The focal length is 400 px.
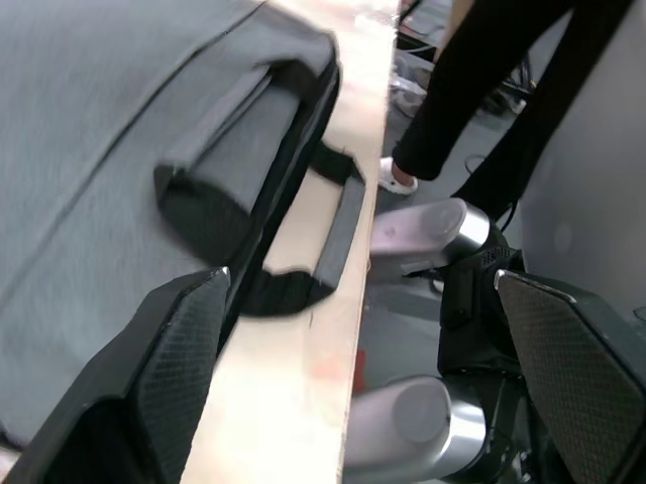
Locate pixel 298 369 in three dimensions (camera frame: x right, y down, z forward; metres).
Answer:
(-0.015, 0.077, 0.237)

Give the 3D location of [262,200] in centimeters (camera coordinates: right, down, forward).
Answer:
(-3.8, -2.6, 24.9)

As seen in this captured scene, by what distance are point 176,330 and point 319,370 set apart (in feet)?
0.60

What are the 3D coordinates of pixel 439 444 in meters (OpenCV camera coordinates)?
(0.103, 0.181, 0.351)

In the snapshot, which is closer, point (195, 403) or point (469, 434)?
point (195, 403)

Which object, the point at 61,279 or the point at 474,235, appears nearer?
the point at 61,279

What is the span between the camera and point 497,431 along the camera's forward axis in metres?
0.37

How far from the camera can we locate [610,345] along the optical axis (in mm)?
66

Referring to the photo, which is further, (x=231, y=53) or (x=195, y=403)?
(x=231, y=53)

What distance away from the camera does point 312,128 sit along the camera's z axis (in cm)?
30.3

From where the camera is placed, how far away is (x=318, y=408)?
229mm

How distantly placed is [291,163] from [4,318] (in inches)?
7.05

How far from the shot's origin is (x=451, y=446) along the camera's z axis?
35.1 centimetres

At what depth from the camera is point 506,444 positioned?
1.218ft

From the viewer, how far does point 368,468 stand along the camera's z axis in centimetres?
40.3

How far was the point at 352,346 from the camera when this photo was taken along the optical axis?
254 mm

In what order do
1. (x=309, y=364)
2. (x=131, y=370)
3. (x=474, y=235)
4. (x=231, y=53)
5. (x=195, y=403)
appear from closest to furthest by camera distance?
1. (x=131, y=370)
2. (x=195, y=403)
3. (x=309, y=364)
4. (x=231, y=53)
5. (x=474, y=235)

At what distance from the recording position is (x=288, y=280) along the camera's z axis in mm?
262

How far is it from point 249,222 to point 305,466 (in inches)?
5.39

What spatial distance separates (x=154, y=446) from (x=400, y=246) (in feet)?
1.69

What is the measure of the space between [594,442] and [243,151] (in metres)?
0.23

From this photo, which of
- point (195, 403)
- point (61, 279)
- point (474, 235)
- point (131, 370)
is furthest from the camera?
point (474, 235)

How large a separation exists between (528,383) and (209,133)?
222 mm
